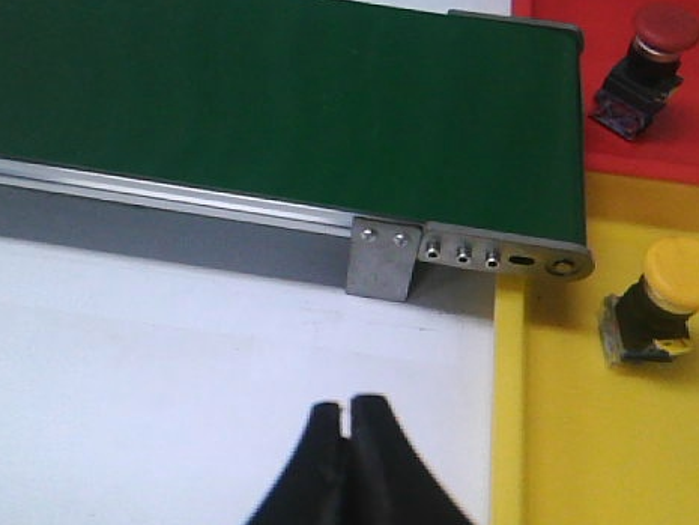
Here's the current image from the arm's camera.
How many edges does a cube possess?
Twelve edges
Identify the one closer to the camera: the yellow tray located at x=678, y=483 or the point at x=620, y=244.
The yellow tray located at x=678, y=483
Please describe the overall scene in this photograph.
A conveyor with a dark green belt and a metal frame runs across the upper part of the view, above a white surface. To the right are a yellow container and a red container, each holding a push-button switch with a mushroom-shaped head. The dark tips of a gripper are visible at the bottom edge.
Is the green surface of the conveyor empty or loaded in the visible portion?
Empty
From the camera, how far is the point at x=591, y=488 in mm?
352 mm
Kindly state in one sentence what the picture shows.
The picture shows a gripper's view of a green conveyor belt beside a red and a yellow container, each holding a push-button switch.
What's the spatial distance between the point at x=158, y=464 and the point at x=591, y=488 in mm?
203 mm
